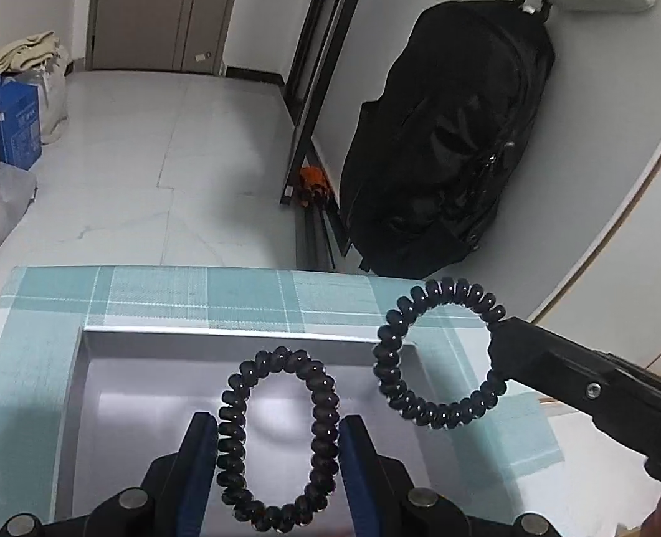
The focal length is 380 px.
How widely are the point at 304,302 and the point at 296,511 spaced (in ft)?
0.68

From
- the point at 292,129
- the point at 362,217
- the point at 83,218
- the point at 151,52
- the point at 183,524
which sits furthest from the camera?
the point at 151,52

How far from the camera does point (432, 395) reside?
0.630 ft

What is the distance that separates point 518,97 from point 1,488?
569 millimetres

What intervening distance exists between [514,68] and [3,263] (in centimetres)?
104.3

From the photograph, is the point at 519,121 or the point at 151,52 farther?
the point at 151,52

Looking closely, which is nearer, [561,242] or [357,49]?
[561,242]

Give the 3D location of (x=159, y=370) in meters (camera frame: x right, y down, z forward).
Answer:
(-0.088, 0.051, 0.179)

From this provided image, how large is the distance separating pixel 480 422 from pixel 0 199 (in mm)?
1049

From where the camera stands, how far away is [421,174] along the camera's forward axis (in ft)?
1.59

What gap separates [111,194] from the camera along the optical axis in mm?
969

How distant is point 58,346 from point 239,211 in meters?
0.92

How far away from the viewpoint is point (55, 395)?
0.559ft

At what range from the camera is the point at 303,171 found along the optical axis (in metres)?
1.20

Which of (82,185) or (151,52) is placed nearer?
(82,185)

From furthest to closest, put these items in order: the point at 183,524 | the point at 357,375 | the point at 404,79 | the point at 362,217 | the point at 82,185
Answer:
the point at 82,185, the point at 362,217, the point at 404,79, the point at 357,375, the point at 183,524

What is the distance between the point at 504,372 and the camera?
0.11 m

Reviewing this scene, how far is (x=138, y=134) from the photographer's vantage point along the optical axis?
1281 millimetres

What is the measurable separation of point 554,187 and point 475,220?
12.3cm

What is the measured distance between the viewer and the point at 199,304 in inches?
10.26

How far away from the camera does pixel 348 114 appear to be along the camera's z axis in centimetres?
112.3

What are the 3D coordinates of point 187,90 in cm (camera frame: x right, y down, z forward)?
(-70.5, -97.1, 177.4)

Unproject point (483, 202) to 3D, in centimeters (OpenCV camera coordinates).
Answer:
(20.3, -9.2, 47.8)
